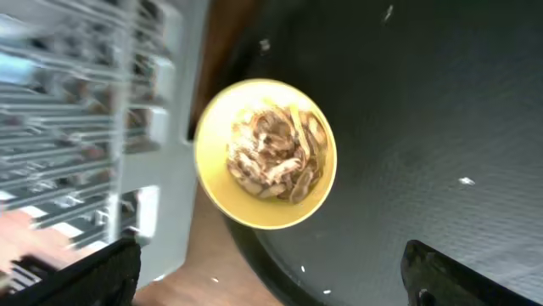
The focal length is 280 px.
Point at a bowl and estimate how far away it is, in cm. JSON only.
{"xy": [266, 213], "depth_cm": 24.3}
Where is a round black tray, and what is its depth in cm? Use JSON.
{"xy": [417, 70], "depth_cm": 22.2}
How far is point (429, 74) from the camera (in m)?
0.219
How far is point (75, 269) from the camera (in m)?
0.069
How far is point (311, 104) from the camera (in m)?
0.217
